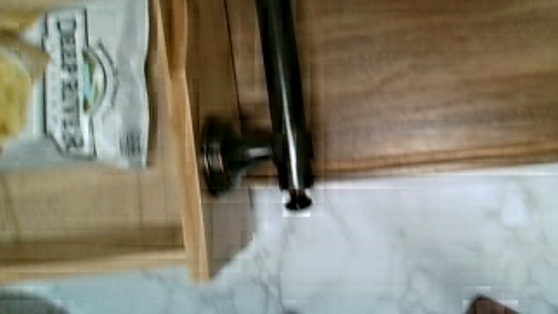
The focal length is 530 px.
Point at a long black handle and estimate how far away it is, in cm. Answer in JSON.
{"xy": [291, 141], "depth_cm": 31.6}
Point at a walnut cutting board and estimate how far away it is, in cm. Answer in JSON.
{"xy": [538, 65], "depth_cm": 37.4}
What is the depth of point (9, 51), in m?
0.352
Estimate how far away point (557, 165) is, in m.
0.383
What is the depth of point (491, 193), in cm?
38.8
